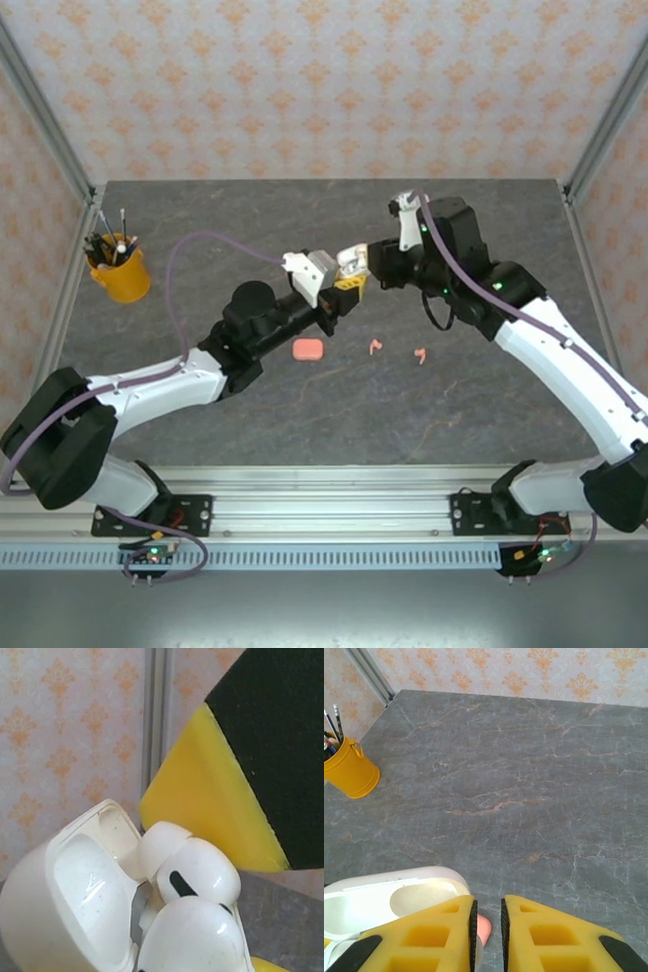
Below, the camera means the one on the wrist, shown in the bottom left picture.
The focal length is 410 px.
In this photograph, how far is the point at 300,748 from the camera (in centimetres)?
7.1

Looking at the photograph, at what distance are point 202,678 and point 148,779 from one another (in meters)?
0.22

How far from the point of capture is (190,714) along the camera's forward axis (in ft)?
2.47

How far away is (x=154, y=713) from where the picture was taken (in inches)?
30.26

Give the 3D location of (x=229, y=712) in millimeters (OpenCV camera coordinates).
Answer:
(12, -17, 74)

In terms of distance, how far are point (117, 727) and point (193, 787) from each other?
0.68m

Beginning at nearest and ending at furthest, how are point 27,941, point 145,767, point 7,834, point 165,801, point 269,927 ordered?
point 27,941, point 165,801, point 269,927, point 7,834, point 145,767

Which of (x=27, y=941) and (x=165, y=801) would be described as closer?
(x=27, y=941)

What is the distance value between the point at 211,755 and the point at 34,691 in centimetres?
57.1

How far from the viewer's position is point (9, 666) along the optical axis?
1.816 ft

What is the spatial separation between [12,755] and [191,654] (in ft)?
1.14

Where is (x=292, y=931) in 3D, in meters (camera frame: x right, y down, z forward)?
(0.176, 0.163, 0.542)

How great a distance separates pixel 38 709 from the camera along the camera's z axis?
604 mm

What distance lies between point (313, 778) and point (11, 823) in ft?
1.96

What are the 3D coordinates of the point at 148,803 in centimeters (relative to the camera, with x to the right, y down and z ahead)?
(-0.3, -0.1, 9.8)

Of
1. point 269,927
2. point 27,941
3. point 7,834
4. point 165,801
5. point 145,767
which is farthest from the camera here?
point 145,767

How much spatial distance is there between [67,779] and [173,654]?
0.29m

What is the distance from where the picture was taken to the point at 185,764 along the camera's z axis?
0.08 metres

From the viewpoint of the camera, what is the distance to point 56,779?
0.66 metres

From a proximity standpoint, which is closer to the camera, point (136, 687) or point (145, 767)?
point (136, 687)

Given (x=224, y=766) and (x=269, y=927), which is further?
(x=269, y=927)

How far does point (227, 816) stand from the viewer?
0.08m

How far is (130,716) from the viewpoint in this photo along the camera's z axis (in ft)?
2.49
